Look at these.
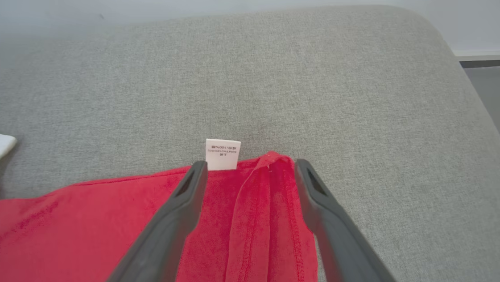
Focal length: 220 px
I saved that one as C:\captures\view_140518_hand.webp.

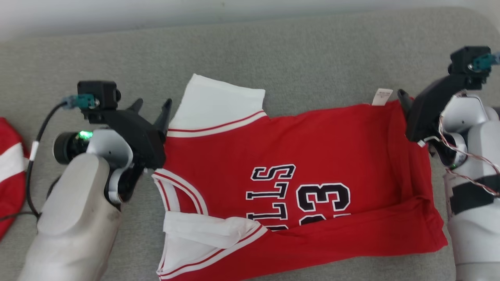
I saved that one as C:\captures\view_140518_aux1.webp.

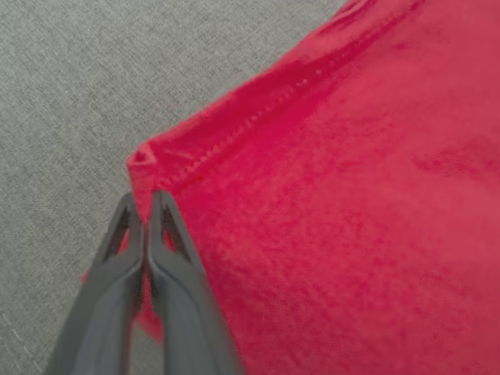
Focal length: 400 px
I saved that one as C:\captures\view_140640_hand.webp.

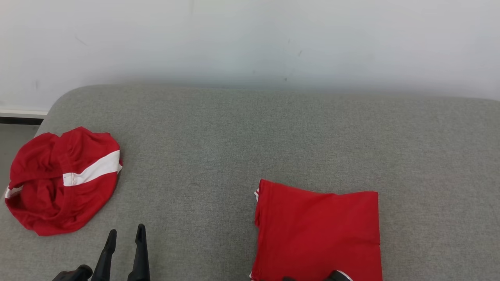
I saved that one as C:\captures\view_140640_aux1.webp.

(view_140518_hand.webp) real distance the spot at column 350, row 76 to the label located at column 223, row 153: 16.5 cm
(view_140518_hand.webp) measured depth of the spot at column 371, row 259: 5.7 cm
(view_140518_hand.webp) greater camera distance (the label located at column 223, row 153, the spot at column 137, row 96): The spot at column 137, row 96
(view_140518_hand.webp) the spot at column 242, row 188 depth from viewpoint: 17.6 cm
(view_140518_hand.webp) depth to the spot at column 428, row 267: 16.1 cm
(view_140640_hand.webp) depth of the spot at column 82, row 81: 15.3 cm
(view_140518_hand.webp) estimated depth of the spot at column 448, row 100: 23.4 cm
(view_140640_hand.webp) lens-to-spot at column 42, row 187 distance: 13.7 cm
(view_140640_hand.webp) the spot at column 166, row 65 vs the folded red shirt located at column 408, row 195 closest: The folded red shirt located at column 408, row 195
